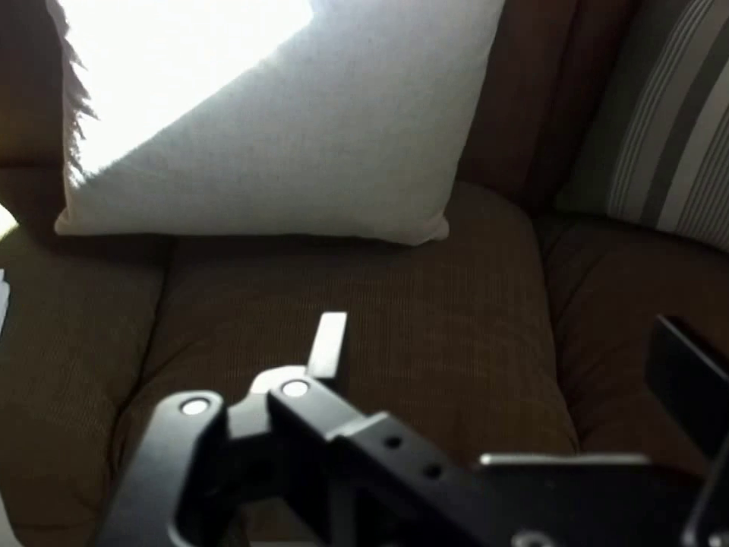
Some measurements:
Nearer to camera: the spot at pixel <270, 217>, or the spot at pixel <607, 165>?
the spot at pixel <270, 217>

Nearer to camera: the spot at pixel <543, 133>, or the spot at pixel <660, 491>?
the spot at pixel <660, 491>

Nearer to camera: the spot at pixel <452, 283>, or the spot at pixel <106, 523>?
the spot at pixel <106, 523>

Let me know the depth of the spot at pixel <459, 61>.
500 mm

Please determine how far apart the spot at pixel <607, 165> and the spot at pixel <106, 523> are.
810 mm

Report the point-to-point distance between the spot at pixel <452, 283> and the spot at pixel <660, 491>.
615 mm

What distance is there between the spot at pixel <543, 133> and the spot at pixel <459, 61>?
367 mm

